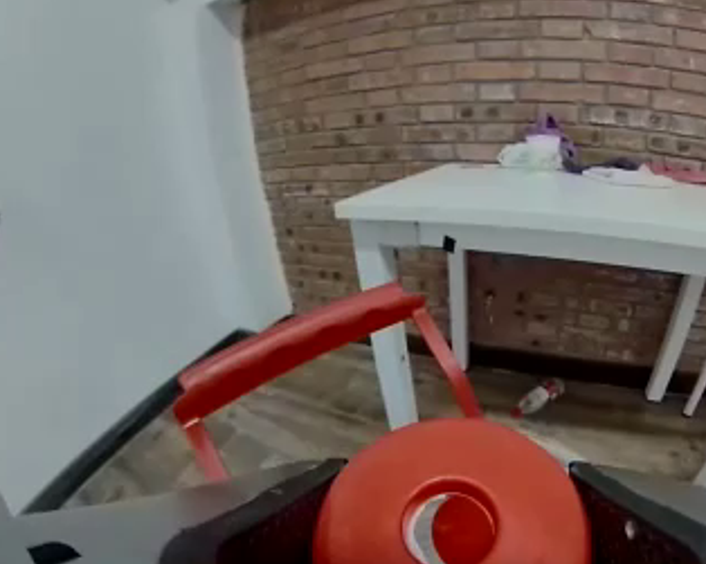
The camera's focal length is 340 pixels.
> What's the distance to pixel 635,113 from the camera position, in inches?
Estimated at 25.3 in.
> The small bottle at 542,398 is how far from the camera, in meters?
0.939 m, roughly.
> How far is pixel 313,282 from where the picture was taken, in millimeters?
1537 mm from the camera.
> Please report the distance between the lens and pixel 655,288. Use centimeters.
That's 76.3 cm.
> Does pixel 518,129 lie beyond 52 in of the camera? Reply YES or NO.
NO
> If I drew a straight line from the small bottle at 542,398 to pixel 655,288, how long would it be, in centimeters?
About 51.1 cm.
